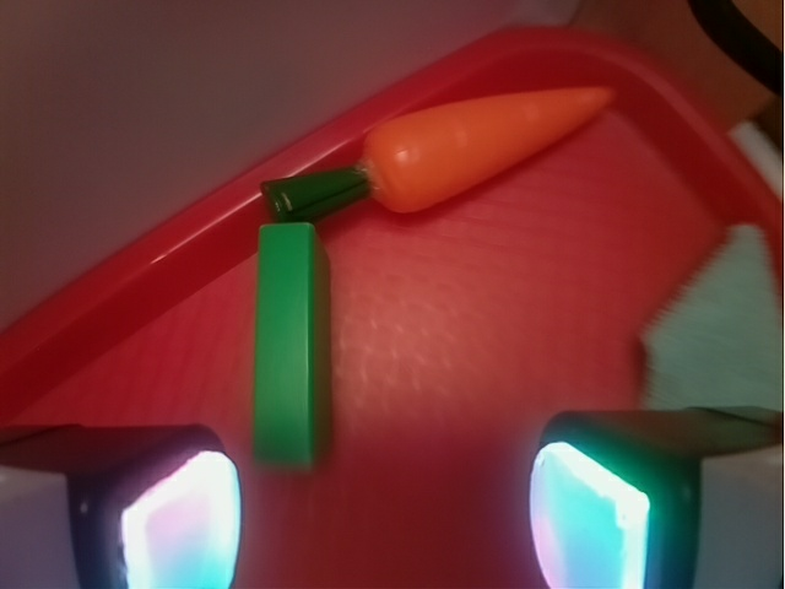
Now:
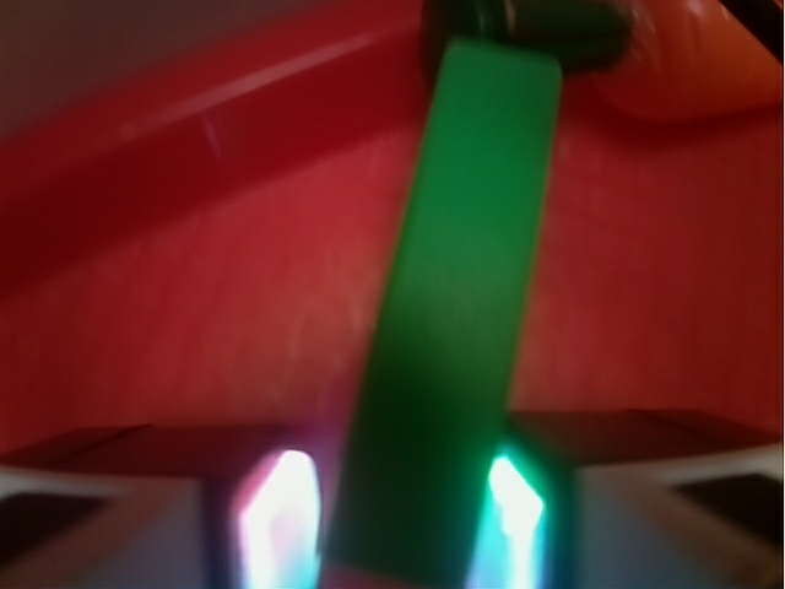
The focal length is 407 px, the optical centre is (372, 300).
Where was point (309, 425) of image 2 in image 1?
[247, 429]
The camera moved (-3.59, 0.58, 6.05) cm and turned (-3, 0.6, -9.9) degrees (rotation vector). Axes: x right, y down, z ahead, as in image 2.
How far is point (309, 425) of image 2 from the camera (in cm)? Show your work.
Same point in image 1: (247, 429)
Lens distortion: small
Corrected for the turn = (247, 429) rotated by (3, -0.6, 9.9) degrees = (226, 383)
Disparity in x = 226 − 309 = -83 px
Pixels from centre = 226 − 372 = -146 px
Depth = (focal length × move right − pixels from centre × move ahead) / disparity = (407 × (-3.59) − (-146) × 6.05) / (-83) = (-1461.13 − (-883.3)) / (-83) = -577.83 / (-83) = 7.0 cm
